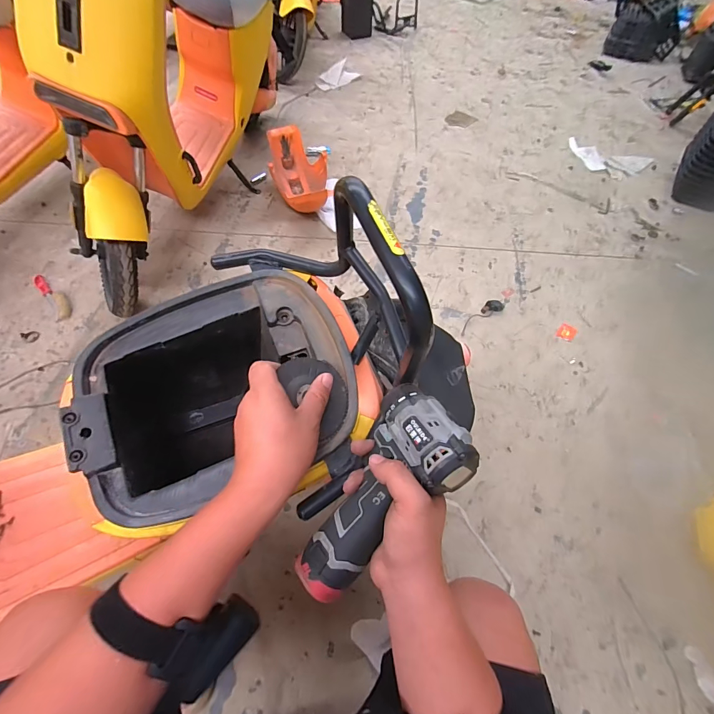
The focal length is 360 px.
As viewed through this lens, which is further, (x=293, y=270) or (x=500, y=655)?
(x=293, y=270)

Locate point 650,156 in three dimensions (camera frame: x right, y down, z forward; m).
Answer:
(1.619, -1.103, 1.976)

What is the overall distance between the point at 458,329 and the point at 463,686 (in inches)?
41.57

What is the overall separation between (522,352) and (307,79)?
7.471ft

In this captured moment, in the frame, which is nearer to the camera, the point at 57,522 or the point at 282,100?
the point at 57,522

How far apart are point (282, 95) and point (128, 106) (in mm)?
1597

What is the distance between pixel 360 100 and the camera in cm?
219.7

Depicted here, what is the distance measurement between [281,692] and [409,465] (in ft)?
2.392

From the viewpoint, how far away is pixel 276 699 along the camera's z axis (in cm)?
71.5

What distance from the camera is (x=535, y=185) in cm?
172.5

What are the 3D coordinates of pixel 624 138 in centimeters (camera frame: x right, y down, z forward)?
(155.0, -126.8, 207.7)

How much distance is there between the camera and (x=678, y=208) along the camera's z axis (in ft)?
5.560

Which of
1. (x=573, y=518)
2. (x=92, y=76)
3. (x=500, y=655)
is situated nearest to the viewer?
(x=500, y=655)

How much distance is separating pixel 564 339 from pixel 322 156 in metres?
1.188

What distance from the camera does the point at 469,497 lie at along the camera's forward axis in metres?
0.942

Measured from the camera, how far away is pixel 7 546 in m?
0.607

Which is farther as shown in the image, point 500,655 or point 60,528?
point 60,528

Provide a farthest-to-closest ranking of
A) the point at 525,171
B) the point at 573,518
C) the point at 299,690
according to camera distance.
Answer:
the point at 525,171, the point at 573,518, the point at 299,690

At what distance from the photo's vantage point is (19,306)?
1197mm

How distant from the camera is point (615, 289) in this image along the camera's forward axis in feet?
4.646

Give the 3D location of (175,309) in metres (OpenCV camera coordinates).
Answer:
(-0.224, -0.059, 0.442)

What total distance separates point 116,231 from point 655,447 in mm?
1683

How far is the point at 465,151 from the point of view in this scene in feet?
6.115
